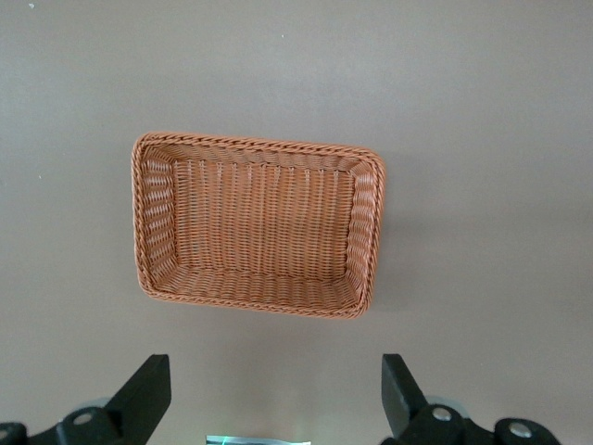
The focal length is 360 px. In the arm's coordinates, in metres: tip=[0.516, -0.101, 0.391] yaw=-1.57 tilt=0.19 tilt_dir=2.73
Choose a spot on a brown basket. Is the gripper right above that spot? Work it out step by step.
Brown basket: at (260, 224)
Where the gripper would land: (311, 200)
Error right in the picture ≈ -0.079 m
Error up in the picture ≈ -0.037 m
Picture right, in the arm's axes = (cos(yaw), sin(yaw)) = (cos(-1.57), sin(-1.57)) = (0.001, -1.000)
Picture up, in the arm's axes = (-sin(yaw), cos(yaw)) = (1.000, 0.001)
Move = error right · picture right + error up · picture up = -0.079 · (0.001, -1.000) + (-0.037) · (1.000, 0.001) = (-0.037, 0.079) m
Goal = tip + move = (0.516, -0.101) + (-0.037, 0.079) = (0.479, -0.022) m
Distance to move = √((-0.037)² + 0.079²) = 0.087 m
Lined up (within 0.02 m)? 0.087 ≥ 0.02, so no
